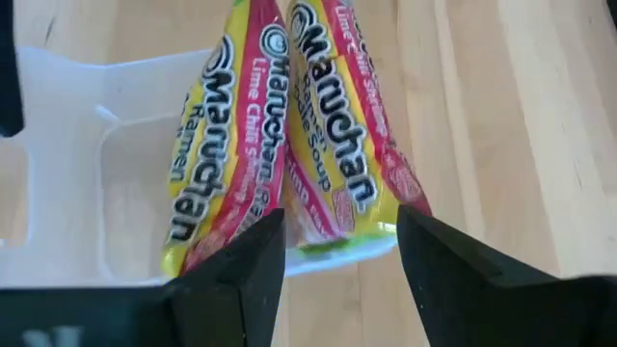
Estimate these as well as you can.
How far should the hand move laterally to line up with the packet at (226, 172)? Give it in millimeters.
Should be 42mm to the left.
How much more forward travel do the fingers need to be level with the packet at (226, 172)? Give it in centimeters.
Approximately 1.8cm.
